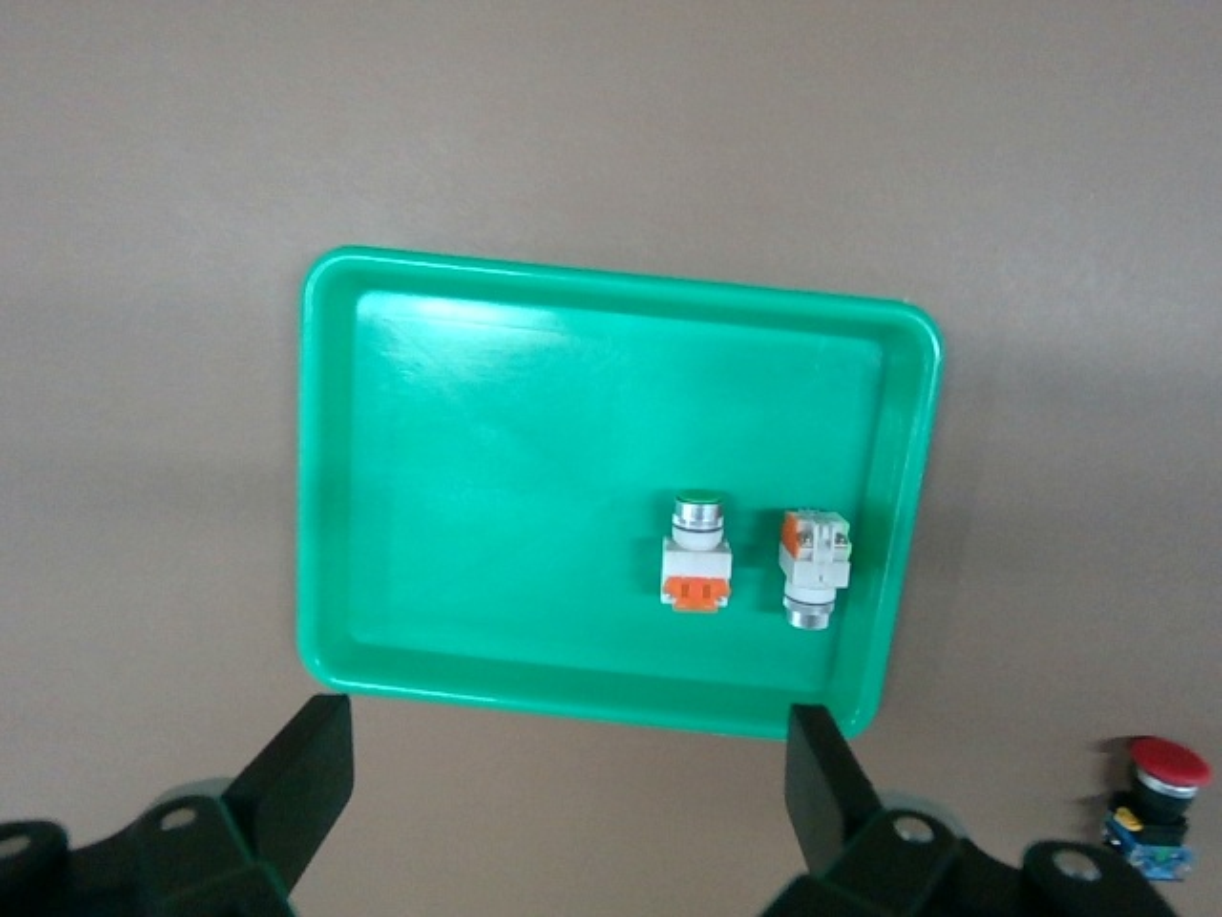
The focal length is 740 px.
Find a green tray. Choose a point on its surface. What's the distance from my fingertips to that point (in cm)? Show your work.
Where the fingertips would meet: pixel (570, 746), depth ~ 16.4 cm
Green tray: pixel (480, 459), depth ~ 42.5 cm
Forward = object depth - fingertip depth = 42.5 - 16.4 = 26.1 cm
Right of the fingertips ~ -6.8 cm
Down from the fingertips ~ -6.6 cm
Distance = sqrt(forward**2 + right**2 + down**2) = sqrt(26.1**2 + (-6.8)**2 + (-6.6)**2) = 27.8 cm
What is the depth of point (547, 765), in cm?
46.6
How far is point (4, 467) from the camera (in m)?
0.433
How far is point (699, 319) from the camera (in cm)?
40.1
